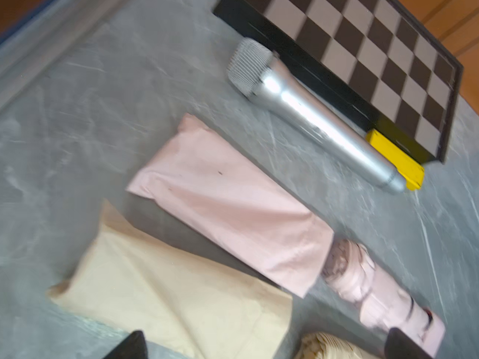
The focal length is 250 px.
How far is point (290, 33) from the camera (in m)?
0.254
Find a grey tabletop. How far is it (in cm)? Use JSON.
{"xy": [17, 177], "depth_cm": 18.9}
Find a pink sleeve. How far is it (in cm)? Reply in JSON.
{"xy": [228, 207], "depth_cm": 22.5}
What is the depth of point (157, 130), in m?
0.231
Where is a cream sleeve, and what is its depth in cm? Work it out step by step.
Position in the image: (174, 291)
Opposite edges: (83, 255), (275, 352)
Apparent size = √((275 − 83)² + (352 − 255)²) = 215 px
Actual size ≈ 16.3 cm
Depth = focal length × actual size ÷ apparent size = 250 × 16.3 ÷ 215 = 19.0 cm
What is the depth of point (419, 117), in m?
0.308
